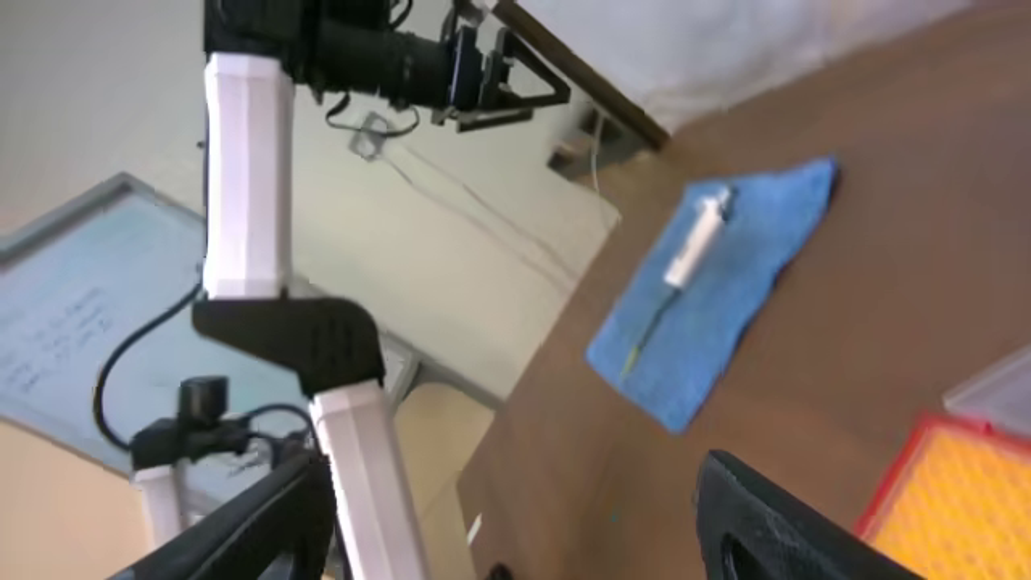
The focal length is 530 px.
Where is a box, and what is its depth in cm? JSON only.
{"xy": [967, 492], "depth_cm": 22.1}
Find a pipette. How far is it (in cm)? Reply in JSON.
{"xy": [696, 242], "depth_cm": 63.3}
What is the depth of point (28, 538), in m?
1.015
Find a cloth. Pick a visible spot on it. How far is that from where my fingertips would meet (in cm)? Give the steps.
Where the fingertips would meet: at (514, 480), depth ≈ 9.7 cm
Cloth: at (757, 266), depth ≈ 54.1 cm
Forward = object depth - fingertip depth = 54.1 - 9.7 = 44.4 cm
Right of the fingertips ≈ 25.3 cm
Down from the fingertips ≈ -6.2 cm
Distance = sqrt(forward^2 + right^2 + down^2) = sqrt(44.4^2 + 25.3^2 + (-6.2)^2) = 51.5 cm
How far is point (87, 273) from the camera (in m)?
1.231
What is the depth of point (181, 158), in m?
1.526
